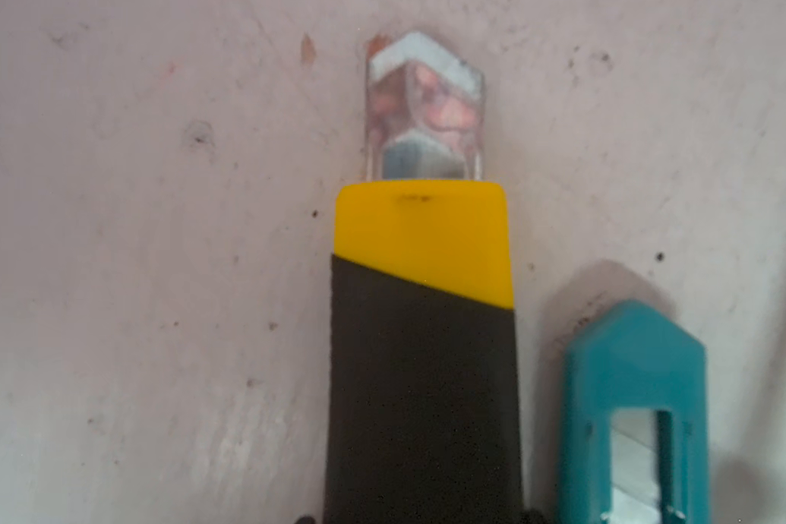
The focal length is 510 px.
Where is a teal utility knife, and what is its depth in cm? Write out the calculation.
Location: (632, 430)
Endpoints: (558, 515), (709, 511)
Size in the image = sqrt((709 - 558)^2 + (515 - 511)^2) = 151 px
True size: about 2.6 cm
Depth = focal length * true size / size in the image = 510 * 2.6 / 151 = 8.8 cm
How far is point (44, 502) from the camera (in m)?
0.102
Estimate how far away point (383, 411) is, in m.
0.081
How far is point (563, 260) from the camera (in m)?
0.094
